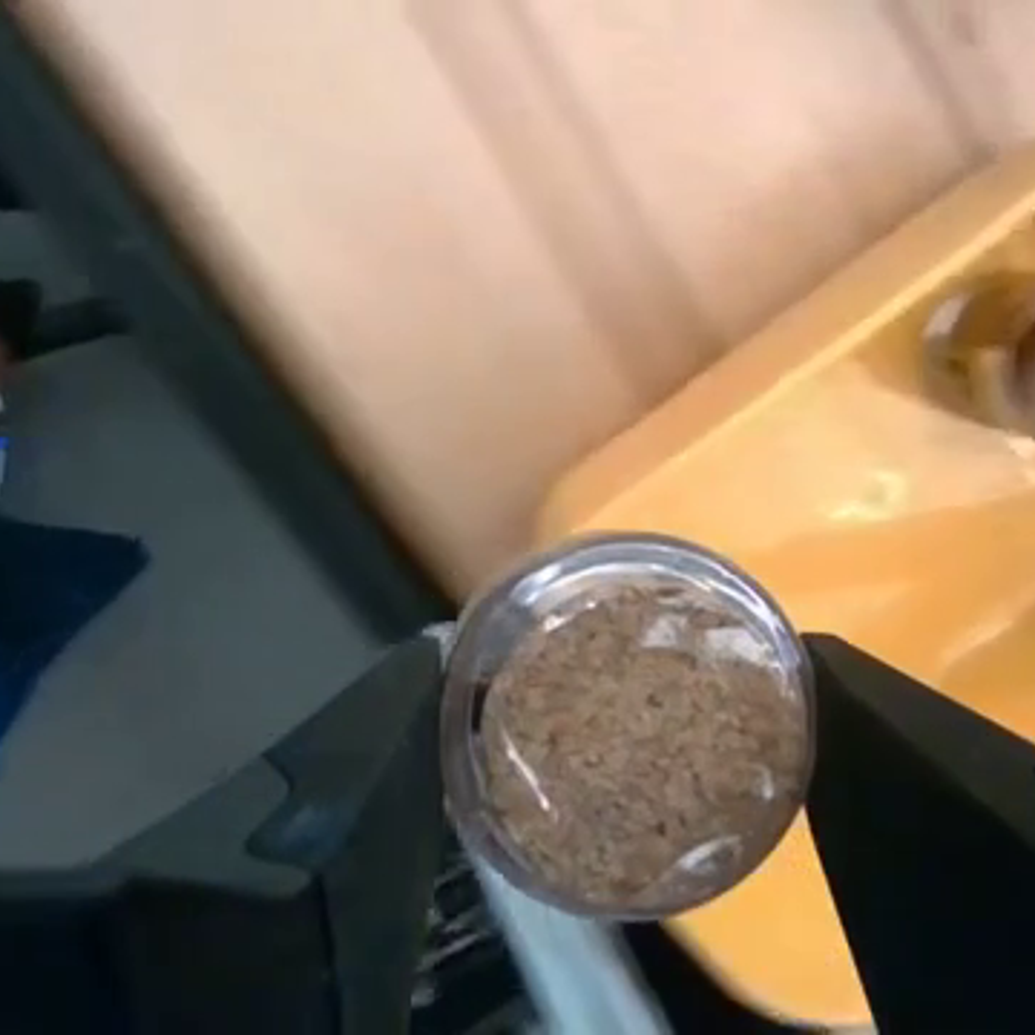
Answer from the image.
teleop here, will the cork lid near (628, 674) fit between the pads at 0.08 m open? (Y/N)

Y.

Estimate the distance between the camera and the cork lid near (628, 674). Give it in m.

0.09

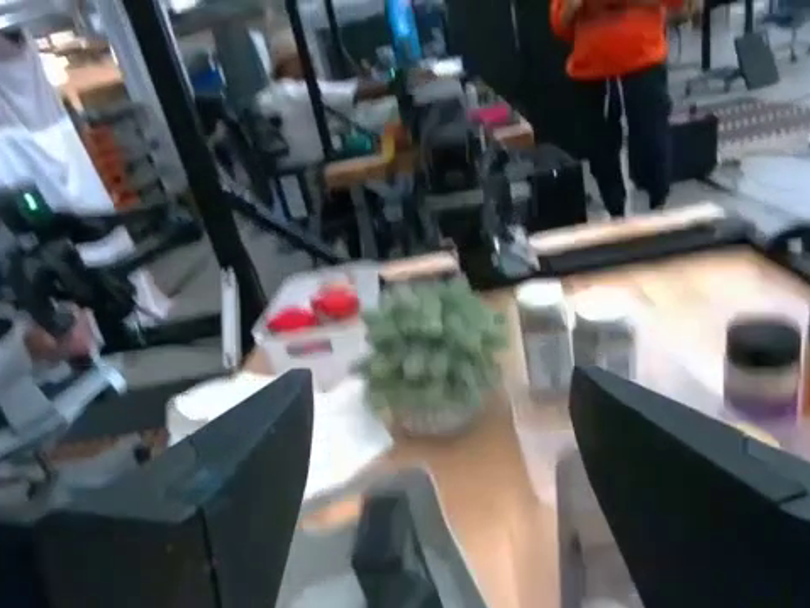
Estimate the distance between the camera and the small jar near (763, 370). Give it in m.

0.38

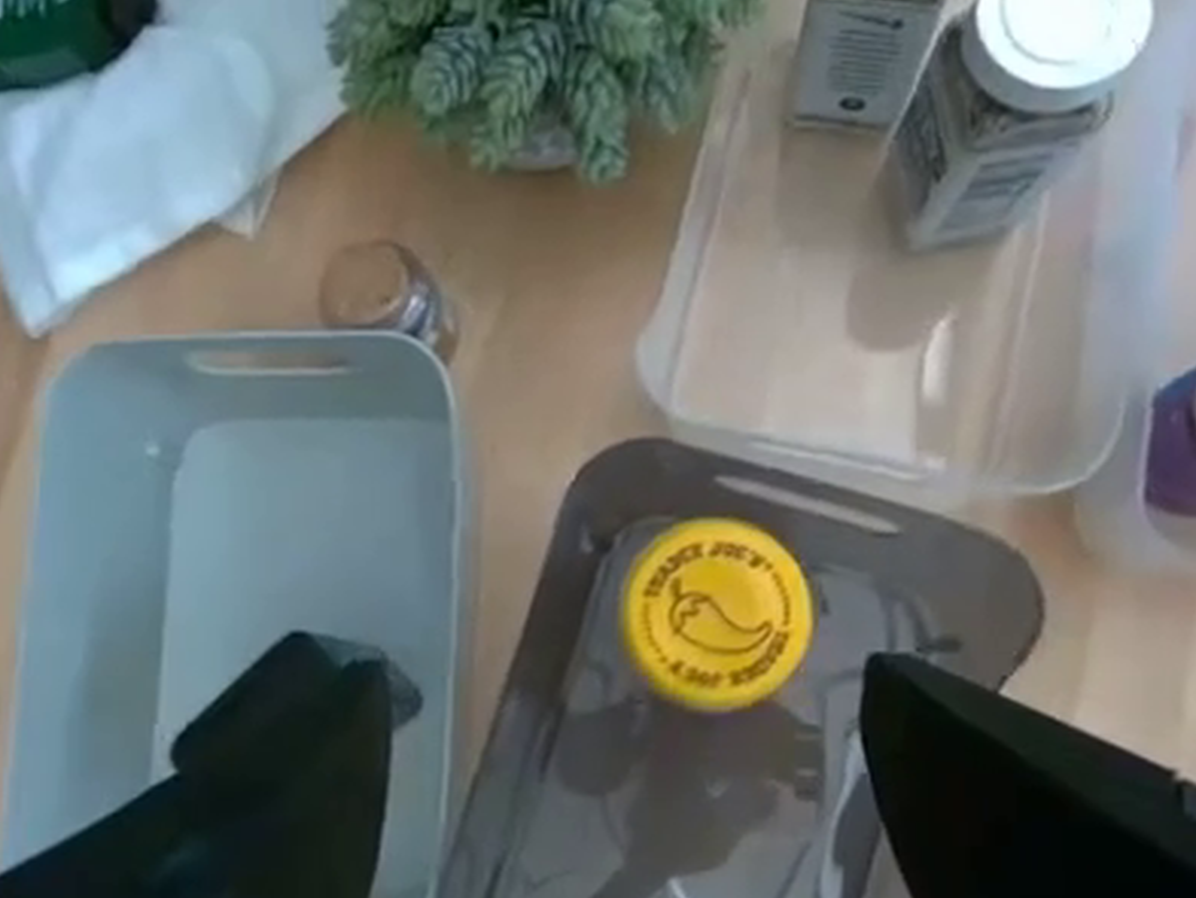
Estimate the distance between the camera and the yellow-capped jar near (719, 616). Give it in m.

0.25

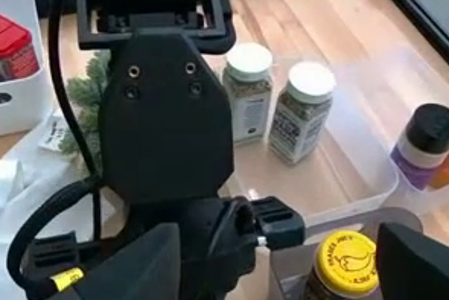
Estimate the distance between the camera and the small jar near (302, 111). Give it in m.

0.48

